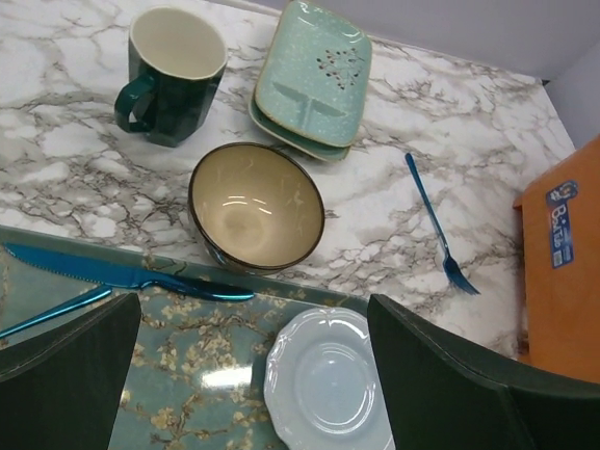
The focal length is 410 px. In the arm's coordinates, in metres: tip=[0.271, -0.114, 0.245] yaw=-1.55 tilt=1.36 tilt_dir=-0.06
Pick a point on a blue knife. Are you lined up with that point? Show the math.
Blue knife: pixel (81, 267)
Spot straight below the gripper: (168, 392)
Offset right in the image ≈ -0.083 m
Offset up in the image ≈ 0.097 m
Image right, in the arm's axes = (cos(yaw), sin(yaw)) = (cos(-1.55), sin(-1.55)) = (0.021, -1.000)
Image up, in the arm's axes = (-sin(yaw), cos(yaw)) = (1.000, 0.021)
Move = offset right × image right + offset up × image up = -0.083 × (0.021, -1.000) + 0.097 × (1.000, 0.021) = (0.095, 0.085) m
Target = tip + move = (0.271, -0.114) + (0.095, 0.085) = (0.366, -0.029) m
Distance to move = √(0.095² + 0.085²) = 0.127 m
Lined up (within 0.02 m)? 0.127 ≥ 0.02, so no
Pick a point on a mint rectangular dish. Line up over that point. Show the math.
Mint rectangular dish: pixel (312, 83)
Spot straight below the gripper: (168, 392)
Offset right in the image ≈ 0.137 m
Offset up in the image ≈ 0.378 m
Image right, in the arm's axes = (cos(yaw), sin(yaw)) = (cos(-1.55), sin(-1.55)) = (0.021, -1.000)
Image up, in the arm's axes = (-sin(yaw), cos(yaw)) = (1.000, 0.021)
Move = offset right × image right + offset up × image up = 0.137 × (0.021, -1.000) + 0.378 × (1.000, 0.021) = (0.381, -0.129) m
Target = tip + move = (0.271, -0.114) + (0.381, -0.129) = (0.652, -0.243) m
Distance to move = √(0.381² + (-0.129)²) = 0.402 m
Lined up already (within 0.02 m)? 0.402 ≥ 0.02, so no
